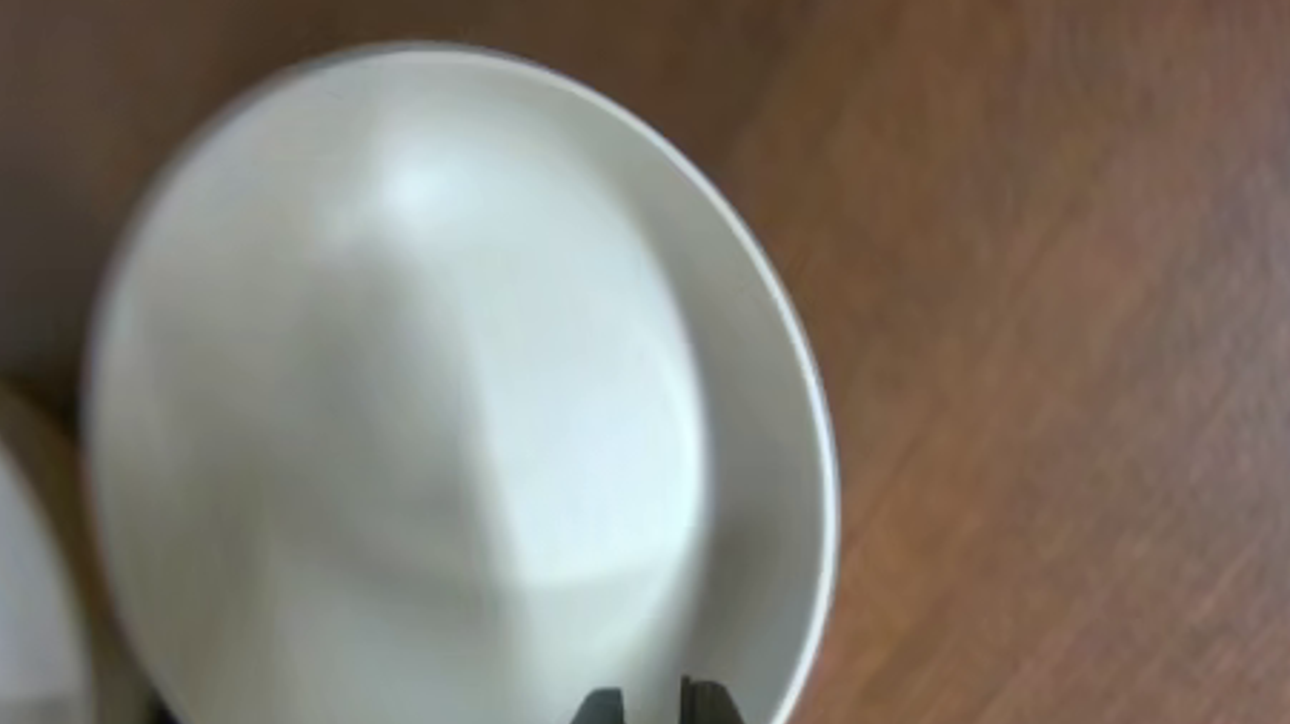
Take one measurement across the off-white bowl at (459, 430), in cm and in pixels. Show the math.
Physical span: about 18.8 cm
Edges: (102, 524), (821, 401)
Apparent span = sqrt((821 - 102)^2 + (524 - 401)^2) = 729 px
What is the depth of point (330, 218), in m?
0.26
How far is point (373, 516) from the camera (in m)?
0.28
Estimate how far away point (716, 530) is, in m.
0.24
